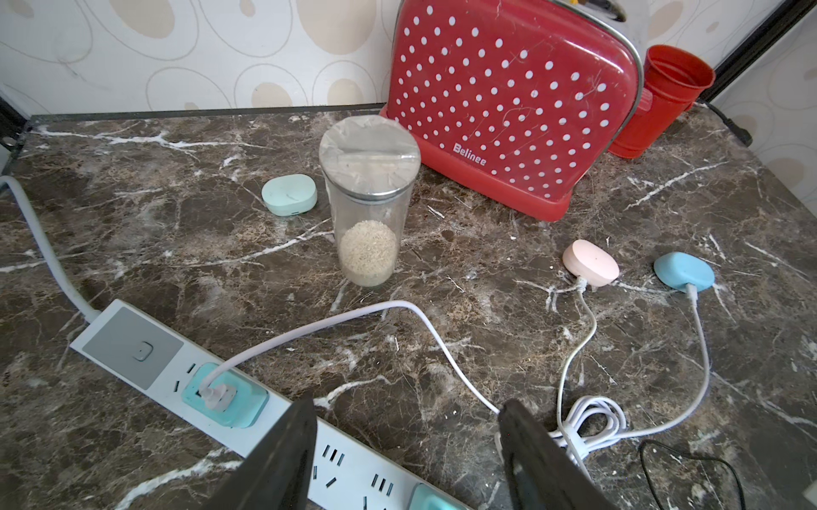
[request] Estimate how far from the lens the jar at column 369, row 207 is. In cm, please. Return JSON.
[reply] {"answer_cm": 19.0}
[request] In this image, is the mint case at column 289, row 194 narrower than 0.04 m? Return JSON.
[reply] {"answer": false}
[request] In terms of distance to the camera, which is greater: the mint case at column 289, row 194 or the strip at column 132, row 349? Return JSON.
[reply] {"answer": "mint case"}
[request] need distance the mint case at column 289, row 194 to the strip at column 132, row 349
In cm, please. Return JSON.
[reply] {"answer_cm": 18.7}
